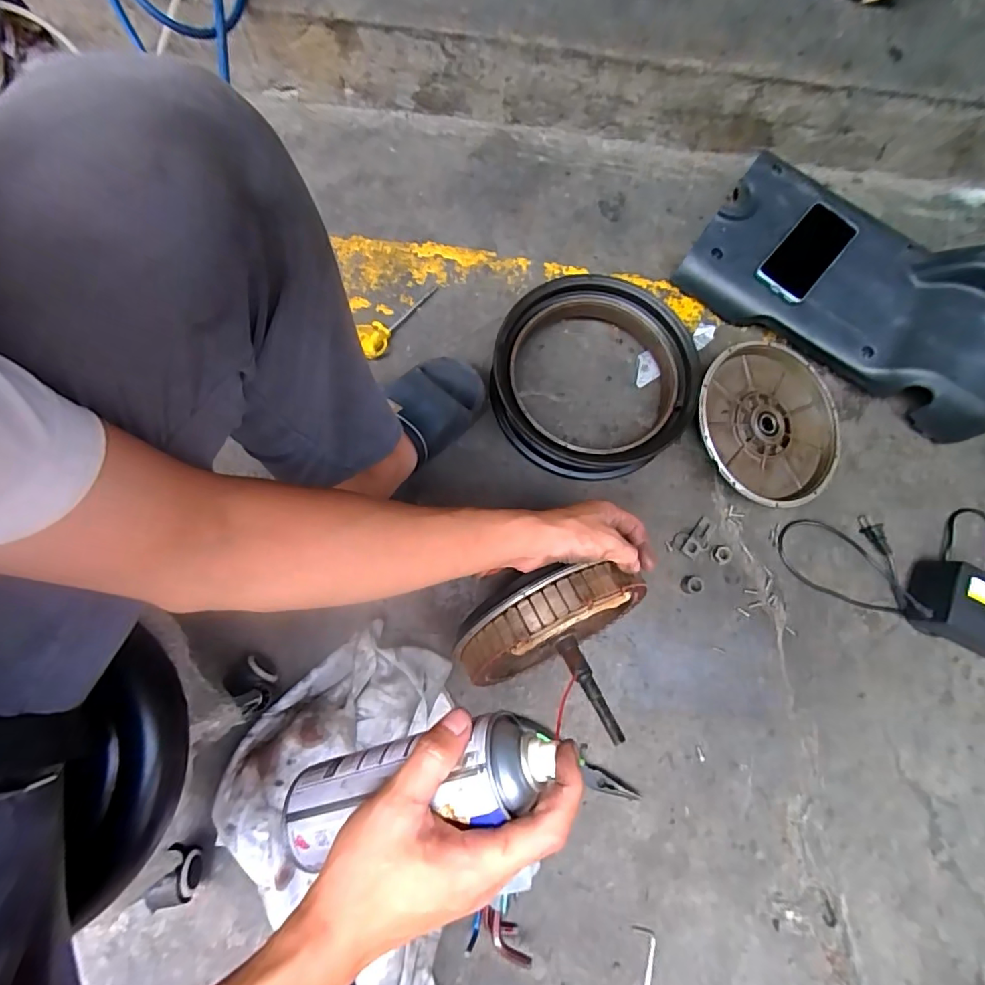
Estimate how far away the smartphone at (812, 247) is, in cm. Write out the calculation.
Opposite edges: (839, 215), (774, 291)
Physical size across the view ~ 14.2 cm
Size in pixels = sqrt((839 - 774)**2 + (291 - 215)**2) = 100 px
Focal length ~ 490 px
Depth = focal length * physical size / size in pixels = 490 * 14.2 / 100 = 69.6 cm
